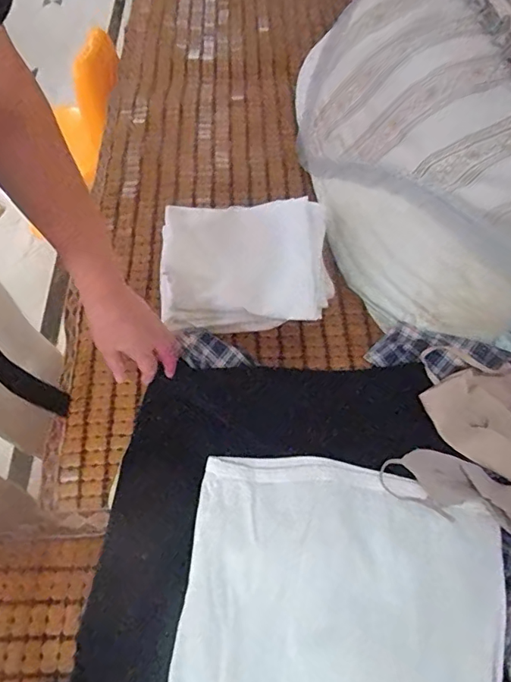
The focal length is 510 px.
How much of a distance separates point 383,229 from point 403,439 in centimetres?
28.0

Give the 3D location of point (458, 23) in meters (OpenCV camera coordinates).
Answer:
(0.311, -0.488, 0.746)

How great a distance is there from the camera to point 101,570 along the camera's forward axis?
593 mm

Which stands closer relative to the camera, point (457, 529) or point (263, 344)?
point (457, 529)

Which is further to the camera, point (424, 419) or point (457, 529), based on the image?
point (424, 419)

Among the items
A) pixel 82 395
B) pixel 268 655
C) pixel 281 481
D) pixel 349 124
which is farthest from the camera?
pixel 349 124

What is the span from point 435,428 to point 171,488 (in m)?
0.34

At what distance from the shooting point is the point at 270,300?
2.269 feet

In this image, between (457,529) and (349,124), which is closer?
(457,529)

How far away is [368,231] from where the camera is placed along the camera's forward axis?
71.6cm

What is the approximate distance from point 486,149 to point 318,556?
0.52m

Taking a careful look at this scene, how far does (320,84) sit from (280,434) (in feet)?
1.98

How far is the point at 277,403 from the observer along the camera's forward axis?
664 millimetres

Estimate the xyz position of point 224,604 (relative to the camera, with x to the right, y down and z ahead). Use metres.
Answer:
(-0.033, 0.276, 0.555)

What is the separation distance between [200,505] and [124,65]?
102.3 cm

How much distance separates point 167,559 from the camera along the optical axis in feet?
1.95

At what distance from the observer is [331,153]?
0.80 metres

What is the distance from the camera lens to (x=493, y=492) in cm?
59.2

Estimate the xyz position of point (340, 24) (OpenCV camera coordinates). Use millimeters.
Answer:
(148, -550, 845)

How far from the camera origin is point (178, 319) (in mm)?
688

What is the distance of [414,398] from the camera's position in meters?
0.66

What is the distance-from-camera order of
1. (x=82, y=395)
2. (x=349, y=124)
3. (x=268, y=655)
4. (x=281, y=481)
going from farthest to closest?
1. (x=349, y=124)
2. (x=82, y=395)
3. (x=281, y=481)
4. (x=268, y=655)

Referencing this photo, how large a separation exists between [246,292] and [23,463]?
845 millimetres
